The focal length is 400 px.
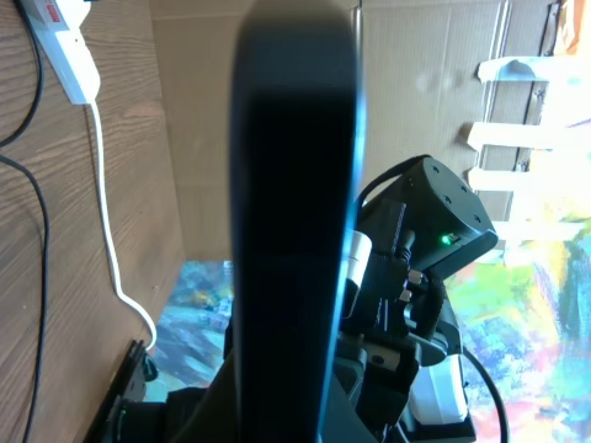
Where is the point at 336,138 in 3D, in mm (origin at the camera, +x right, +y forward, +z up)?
(4, 44, 9)

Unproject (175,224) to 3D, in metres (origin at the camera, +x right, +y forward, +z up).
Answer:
(-0.295, 0.960, -0.008)

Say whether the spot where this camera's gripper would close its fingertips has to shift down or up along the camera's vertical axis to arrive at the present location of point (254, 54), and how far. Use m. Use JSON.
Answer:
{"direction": "up", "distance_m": 0.052}

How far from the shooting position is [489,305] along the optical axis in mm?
1189

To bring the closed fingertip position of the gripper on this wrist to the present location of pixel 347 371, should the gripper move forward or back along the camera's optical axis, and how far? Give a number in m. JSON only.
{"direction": "forward", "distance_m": 0.097}

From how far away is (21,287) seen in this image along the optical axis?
0.383 metres

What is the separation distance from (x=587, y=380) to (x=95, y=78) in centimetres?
156.8

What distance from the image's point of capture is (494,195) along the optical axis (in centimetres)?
105.1

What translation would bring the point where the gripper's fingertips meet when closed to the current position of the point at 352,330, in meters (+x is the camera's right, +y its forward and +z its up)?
(0.040, 0.124, -0.025)

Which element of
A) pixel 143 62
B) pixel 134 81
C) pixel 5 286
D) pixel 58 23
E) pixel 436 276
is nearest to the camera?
pixel 436 276

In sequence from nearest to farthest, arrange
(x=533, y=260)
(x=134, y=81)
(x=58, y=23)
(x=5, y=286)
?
(x=5, y=286) < (x=58, y=23) < (x=134, y=81) < (x=533, y=260)

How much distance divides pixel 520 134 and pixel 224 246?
77.4 centimetres

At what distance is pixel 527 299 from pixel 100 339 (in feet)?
3.708

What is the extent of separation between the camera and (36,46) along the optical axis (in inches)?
16.43

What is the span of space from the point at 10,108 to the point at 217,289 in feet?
2.644

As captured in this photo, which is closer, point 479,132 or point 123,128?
point 123,128

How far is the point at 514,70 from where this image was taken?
93.0cm

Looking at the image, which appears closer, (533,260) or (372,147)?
(372,147)

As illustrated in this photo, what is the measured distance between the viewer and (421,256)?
0.851ft

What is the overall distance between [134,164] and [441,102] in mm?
692

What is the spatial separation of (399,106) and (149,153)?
1.872 feet

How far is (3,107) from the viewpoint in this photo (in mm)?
363

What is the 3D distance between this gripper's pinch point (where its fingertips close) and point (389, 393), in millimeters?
155

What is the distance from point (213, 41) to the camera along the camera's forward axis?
0.861m

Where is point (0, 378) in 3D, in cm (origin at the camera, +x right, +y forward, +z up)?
(-27.7, 35.0, -14.8)

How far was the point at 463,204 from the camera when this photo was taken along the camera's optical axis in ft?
0.848
